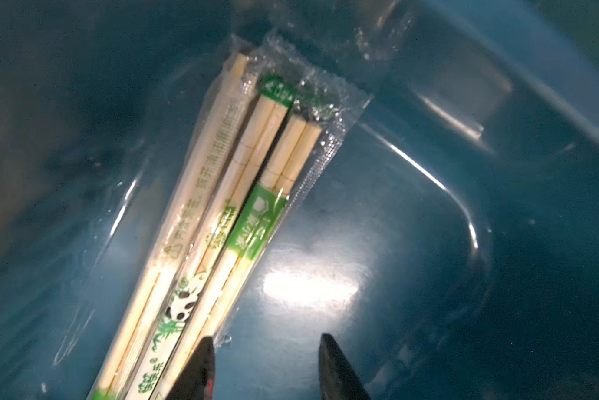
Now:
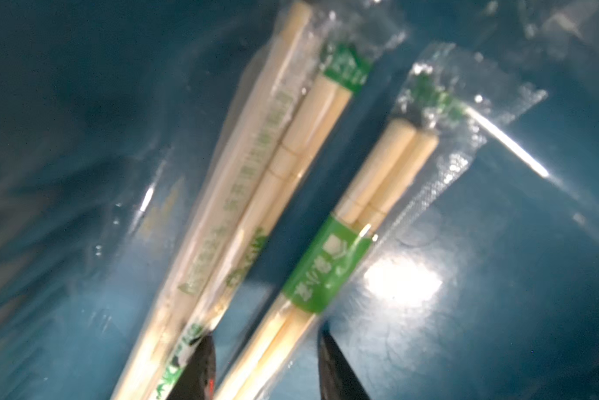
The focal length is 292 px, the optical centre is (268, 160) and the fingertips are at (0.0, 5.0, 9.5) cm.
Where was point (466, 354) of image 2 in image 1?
[378, 296]
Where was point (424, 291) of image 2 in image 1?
[341, 247]
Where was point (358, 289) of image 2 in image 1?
[292, 247]
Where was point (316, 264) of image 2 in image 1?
[249, 220]
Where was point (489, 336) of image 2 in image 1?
[390, 280]
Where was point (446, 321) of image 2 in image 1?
[359, 270]
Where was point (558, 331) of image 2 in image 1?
[434, 272]
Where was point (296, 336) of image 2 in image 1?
[242, 278]
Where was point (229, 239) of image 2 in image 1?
[204, 211]
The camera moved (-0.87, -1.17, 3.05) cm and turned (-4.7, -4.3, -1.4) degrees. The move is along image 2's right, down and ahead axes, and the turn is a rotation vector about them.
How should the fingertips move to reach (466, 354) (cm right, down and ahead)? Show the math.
Same point in image 1: (378, 296)
Lens distortion: small
Corrected for the turn = (378, 296) rotated by (4.7, 4.3, 1.4) degrees = (396, 274)
Disparity in y = 274 - 354 = -80 px
Pixels from centre = 274 - 160 = 114 px
Depth = (focal length × move down - pixels from centre × move ahead) / disparity = (292 × (-1.17) - 114 × 3.05) / (-80) = (-341.64 - 347.7) / (-80) = -689.34 / (-80) = 8.6 cm
Right of the camera ≈ 5.9 cm
Down from the camera ≈ 5.3 cm
From the fingertips = (right, down, depth) - fingertips = (5.9, 5.3, 8.6) - (0.0, 5.0, 9.5) = (5.9, 0.3, -0.9) cm
Between the fingers? no
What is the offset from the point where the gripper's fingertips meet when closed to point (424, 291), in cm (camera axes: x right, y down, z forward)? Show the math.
Same point in image 1: (341, 247)
Lens distortion: small
Corrected for the turn = (341, 247) rotated by (4.7, 4.3, 1.4) degrees = (361, 225)
Disparity in y = 225 - 291 = -66 px
Pixels from centre = 225 - 160 = 65 px
Depth = (focal length × move down - pixels from centre × move ahead) / disparity = (292 × (-1.17) - 65 × 3.05) / (-66) = (-341.64 - 198.25) / (-66) = -539.89 / (-66) = 8.2 cm
Right of the camera ≈ 4.4 cm
Down from the camera ≈ 3.4 cm
From the fingertips = (right, down, depth) - fingertips = (4.4, 3.4, 8.2) - (0.0, 5.0, 9.5) = (4.4, -1.6, -1.3) cm
Between the fingers? no
